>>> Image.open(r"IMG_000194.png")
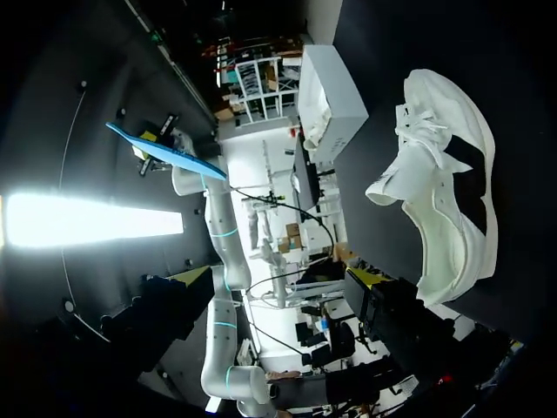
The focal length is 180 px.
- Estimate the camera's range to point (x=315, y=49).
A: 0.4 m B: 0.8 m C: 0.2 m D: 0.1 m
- A
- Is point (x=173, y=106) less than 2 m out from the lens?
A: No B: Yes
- A
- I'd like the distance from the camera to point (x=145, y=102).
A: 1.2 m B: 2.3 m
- B
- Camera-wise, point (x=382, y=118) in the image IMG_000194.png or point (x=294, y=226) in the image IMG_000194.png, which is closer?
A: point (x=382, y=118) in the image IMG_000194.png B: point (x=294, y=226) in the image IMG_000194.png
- A
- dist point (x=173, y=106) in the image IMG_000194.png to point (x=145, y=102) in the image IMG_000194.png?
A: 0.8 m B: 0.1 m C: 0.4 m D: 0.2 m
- A
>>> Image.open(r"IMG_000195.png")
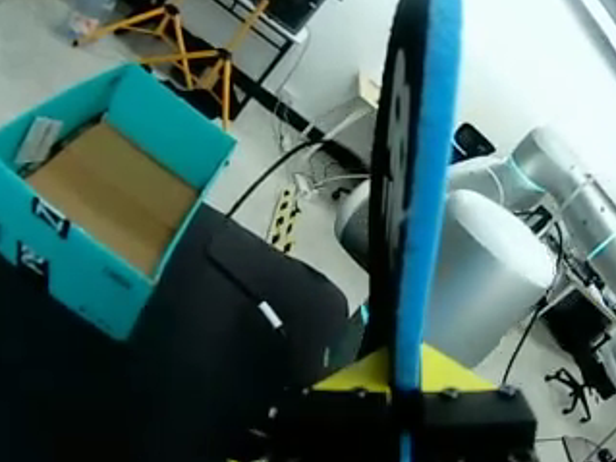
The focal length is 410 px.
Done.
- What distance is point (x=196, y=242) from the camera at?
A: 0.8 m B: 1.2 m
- A
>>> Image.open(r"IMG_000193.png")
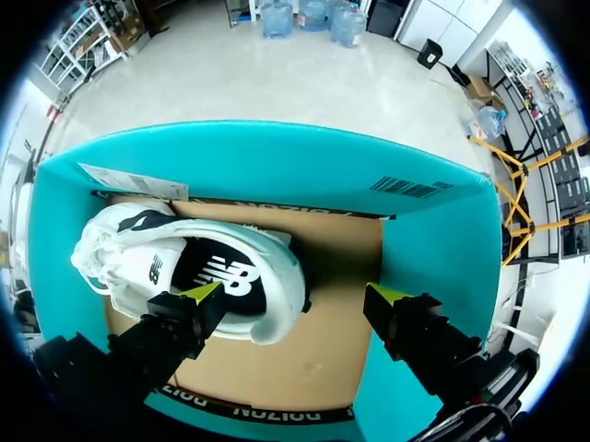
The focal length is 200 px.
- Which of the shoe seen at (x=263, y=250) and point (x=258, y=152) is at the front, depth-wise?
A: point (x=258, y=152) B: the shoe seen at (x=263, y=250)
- A
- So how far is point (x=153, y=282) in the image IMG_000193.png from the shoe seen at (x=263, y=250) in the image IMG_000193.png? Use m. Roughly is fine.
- 0.1 m.
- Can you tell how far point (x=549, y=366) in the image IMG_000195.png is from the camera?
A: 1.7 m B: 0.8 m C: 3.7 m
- C
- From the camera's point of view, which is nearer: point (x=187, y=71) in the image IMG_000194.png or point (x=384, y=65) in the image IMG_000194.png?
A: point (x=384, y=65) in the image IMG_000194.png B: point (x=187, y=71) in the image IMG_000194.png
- A
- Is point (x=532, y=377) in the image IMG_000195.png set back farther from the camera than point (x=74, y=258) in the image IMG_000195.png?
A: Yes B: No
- A
